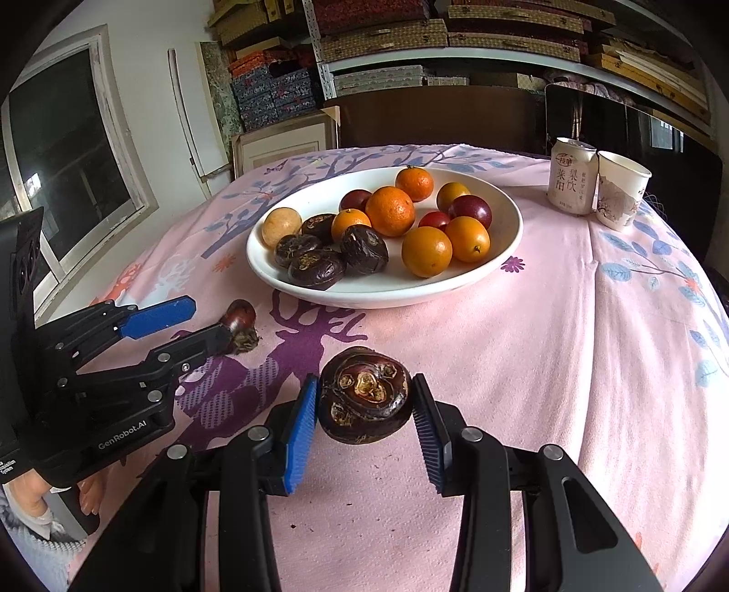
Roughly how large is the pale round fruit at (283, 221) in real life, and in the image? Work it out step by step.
Actual size ≈ 4.0 cm
Edges: (261, 236), (298, 213)
Size in the image = √((298 - 261)² + (236 - 213)²) = 44 px
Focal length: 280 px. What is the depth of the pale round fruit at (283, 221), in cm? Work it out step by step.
Depth = focal length · actual size / size in the image = 280 · 4.0 / 44 = 25.5 cm
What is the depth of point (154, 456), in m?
0.135
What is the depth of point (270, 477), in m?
0.062
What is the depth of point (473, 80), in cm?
80.9
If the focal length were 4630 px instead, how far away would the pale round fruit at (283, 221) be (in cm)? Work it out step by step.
Depth = focal length · actual size / size in the image = 4630 · 4.0 / 44 = 420.9 cm
